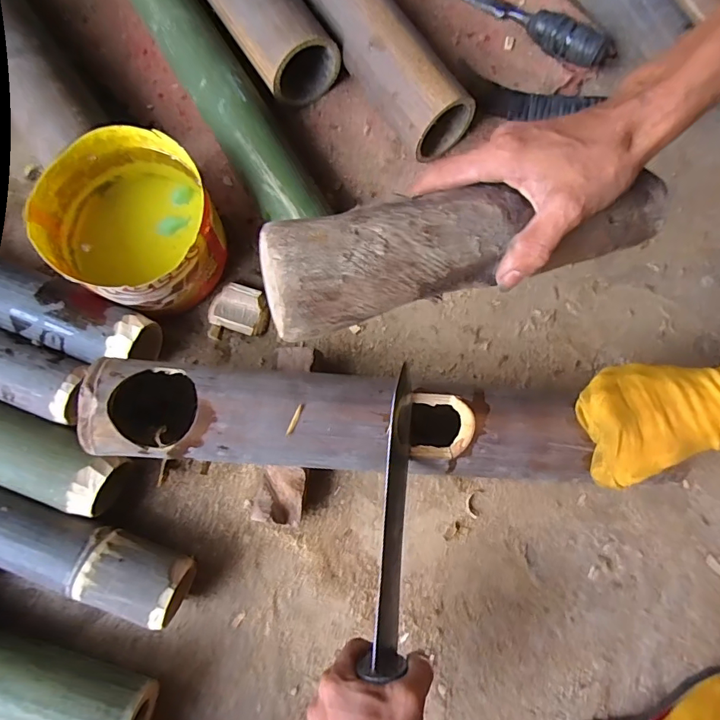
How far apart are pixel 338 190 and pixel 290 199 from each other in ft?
0.250

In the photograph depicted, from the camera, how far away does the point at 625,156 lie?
0.843 feet

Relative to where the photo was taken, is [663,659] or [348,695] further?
[663,659]

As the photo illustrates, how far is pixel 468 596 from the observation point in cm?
44.8

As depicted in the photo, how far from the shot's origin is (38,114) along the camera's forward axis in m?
0.437

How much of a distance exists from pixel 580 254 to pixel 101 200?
447mm

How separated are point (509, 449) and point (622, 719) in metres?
0.285

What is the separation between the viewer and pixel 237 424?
366 mm

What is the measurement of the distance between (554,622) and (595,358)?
0.261m

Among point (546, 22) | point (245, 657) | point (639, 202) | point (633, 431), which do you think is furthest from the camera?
point (546, 22)

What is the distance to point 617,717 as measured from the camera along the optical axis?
432 millimetres

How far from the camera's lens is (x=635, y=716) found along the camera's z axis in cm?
43.2

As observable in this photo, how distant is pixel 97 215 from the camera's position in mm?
474

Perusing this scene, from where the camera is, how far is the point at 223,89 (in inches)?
18.41

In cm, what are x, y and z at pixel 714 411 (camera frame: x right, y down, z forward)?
(27.1, 4.0, 36.1)

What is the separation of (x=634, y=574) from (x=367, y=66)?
0.566 meters

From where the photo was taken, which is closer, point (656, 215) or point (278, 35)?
point (656, 215)

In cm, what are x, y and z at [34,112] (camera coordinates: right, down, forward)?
(-30.1, -22.8, 43.8)

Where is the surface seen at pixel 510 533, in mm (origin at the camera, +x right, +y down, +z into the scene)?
(146, 169, 460)

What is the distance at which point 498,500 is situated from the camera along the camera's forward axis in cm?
46.7

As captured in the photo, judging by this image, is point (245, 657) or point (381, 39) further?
point (381, 39)

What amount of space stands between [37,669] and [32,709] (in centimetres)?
2.6

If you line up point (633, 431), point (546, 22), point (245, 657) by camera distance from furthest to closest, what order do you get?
point (546, 22) > point (245, 657) > point (633, 431)
